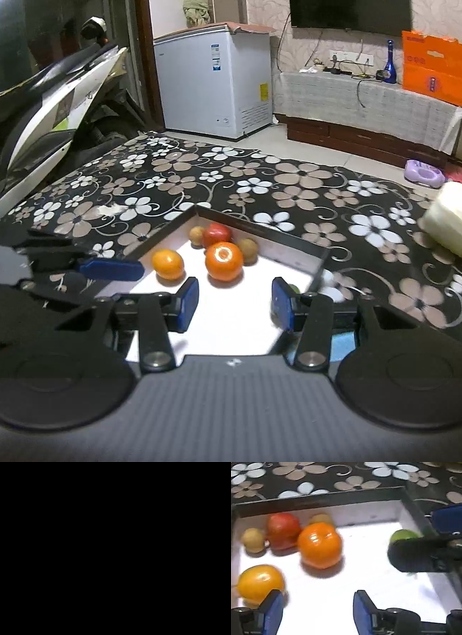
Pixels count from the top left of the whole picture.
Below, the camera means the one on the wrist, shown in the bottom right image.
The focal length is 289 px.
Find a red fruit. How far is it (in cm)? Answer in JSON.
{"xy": [283, 530], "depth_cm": 25.3}
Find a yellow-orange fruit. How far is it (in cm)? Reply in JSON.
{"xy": [260, 584], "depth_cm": 20.6}
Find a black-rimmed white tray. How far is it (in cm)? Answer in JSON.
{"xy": [319, 498], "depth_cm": 27.3}
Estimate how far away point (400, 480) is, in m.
0.369
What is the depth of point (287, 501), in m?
0.268
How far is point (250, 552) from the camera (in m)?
0.268
